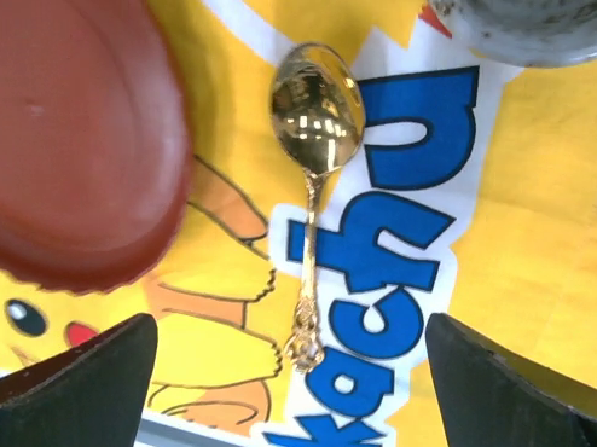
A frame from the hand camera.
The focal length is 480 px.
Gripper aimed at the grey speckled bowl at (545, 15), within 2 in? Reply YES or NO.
NO
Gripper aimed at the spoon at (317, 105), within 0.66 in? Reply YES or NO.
NO
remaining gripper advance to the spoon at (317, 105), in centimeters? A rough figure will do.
6 cm
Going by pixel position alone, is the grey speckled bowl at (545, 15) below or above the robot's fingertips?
above
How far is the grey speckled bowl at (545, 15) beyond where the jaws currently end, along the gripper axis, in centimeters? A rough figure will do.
6 cm
